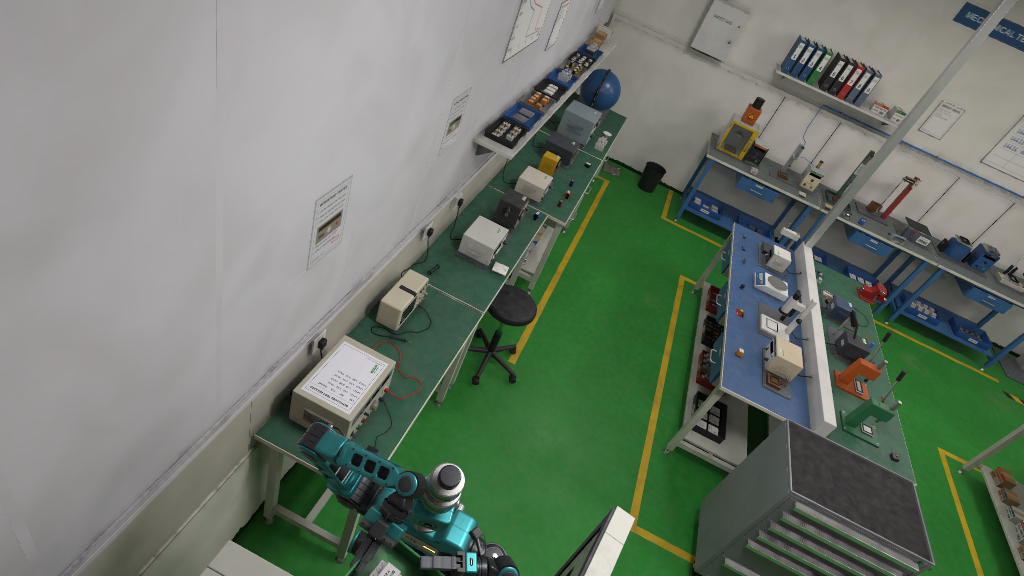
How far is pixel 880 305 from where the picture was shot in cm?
604.3

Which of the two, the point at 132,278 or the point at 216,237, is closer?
the point at 132,278

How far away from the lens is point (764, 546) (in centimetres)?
284.7

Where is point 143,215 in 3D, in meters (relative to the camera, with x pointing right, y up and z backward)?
(-0.728, 0.143, -1.160)

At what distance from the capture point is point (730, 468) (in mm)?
3713

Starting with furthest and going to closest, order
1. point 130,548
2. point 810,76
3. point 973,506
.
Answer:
1. point 810,76
2. point 973,506
3. point 130,548

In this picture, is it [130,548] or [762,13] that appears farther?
[762,13]

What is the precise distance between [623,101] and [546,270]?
2646 mm

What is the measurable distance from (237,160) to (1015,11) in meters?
6.427

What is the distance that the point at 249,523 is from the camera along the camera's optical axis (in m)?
2.707

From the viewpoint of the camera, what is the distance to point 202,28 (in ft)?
3.528

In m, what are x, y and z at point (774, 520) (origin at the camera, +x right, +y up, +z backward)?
(1.218, -1.078, -2.727)

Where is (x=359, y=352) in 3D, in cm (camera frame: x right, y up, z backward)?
(-62.9, -26.6, -242.6)

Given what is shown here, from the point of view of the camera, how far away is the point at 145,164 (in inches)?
43.40

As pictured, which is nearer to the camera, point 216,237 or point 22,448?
point 22,448

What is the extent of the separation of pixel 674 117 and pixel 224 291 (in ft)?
18.816

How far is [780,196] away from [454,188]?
4.505 meters

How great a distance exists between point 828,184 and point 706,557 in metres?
4.651

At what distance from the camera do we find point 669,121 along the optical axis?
21.047 feet

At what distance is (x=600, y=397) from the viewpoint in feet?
13.171

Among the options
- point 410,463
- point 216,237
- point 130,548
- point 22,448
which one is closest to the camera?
point 22,448

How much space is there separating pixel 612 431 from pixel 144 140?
328.2cm

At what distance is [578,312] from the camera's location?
461.6 centimetres
